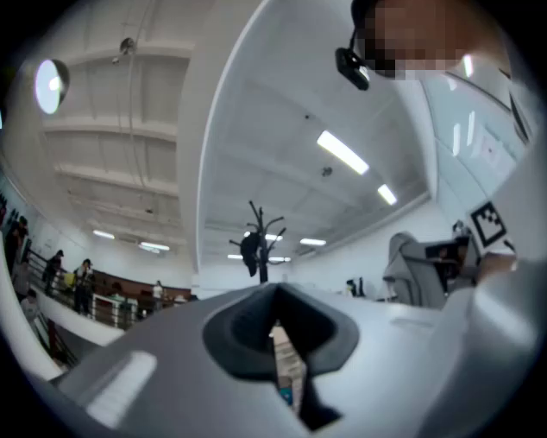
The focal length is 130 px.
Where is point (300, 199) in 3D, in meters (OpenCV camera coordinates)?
(0.838, -0.614, 3.928)

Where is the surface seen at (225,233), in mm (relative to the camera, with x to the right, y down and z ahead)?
(-1857, 570, 4865)

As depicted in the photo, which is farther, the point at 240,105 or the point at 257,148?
the point at 257,148

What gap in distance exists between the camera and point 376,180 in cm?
329.5

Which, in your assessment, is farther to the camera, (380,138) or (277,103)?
(380,138)

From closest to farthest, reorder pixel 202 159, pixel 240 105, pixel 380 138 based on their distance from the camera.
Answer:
pixel 202 159, pixel 240 105, pixel 380 138

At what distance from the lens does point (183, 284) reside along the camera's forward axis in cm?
448.6

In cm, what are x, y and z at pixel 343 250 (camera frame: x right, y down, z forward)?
(312.3, 138.7, 527.7)

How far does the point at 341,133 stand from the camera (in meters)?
2.11

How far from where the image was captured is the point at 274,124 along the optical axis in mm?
2101

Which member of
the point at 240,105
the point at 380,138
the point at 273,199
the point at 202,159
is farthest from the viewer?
the point at 273,199

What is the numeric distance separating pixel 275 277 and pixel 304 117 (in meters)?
6.95

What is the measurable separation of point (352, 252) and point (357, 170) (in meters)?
4.22

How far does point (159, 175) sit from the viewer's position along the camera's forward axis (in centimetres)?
259.4

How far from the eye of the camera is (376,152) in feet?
7.98

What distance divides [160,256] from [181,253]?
0.93 metres

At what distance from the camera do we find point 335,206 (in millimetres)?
4369

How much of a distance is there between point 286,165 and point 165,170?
9.728 feet

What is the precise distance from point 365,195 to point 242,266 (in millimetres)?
6277

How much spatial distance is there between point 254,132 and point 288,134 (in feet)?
2.14

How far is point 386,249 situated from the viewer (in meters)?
3.82

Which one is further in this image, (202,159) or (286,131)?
(286,131)

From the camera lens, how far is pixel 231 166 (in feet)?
9.05
